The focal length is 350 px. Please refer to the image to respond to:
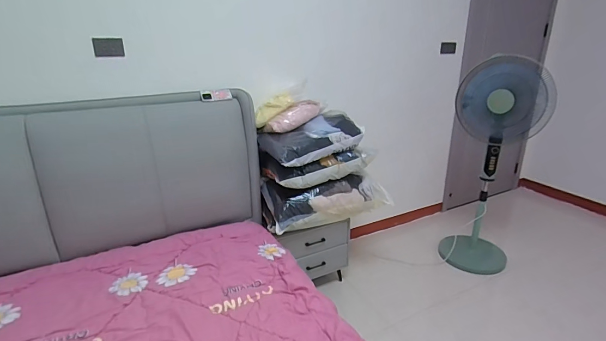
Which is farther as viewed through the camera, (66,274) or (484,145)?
(484,145)

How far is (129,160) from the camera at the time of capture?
4.995 ft

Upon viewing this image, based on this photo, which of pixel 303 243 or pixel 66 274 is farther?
pixel 303 243

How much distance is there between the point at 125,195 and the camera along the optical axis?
1.550 meters

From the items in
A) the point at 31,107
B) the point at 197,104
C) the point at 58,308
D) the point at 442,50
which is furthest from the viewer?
the point at 442,50

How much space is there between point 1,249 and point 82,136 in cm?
56.1

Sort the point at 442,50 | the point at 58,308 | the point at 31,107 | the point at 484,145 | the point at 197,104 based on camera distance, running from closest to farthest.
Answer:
the point at 58,308, the point at 31,107, the point at 197,104, the point at 484,145, the point at 442,50

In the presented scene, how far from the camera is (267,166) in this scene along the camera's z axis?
1.783 m

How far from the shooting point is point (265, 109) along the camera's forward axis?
68.67 inches

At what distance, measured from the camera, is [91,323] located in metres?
1.167

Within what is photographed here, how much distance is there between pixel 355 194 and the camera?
1.856 m

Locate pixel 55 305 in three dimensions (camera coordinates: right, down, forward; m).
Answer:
(-0.877, 0.479, 1.232)

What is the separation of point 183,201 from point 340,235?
2.821 feet

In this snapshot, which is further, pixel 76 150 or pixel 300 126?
pixel 300 126

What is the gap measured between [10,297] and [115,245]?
390mm

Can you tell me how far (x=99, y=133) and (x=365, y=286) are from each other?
153.9cm

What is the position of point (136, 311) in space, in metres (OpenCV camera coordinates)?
(-0.584, 0.496, 1.220)

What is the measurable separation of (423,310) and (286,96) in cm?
133.3

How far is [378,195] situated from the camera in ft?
6.169

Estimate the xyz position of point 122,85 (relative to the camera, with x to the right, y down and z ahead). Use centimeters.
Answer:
(-81.5, -38.5, 157.0)

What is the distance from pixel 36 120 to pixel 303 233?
4.168ft

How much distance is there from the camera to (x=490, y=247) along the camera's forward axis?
2242 millimetres

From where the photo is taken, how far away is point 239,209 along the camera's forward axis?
1.797 meters
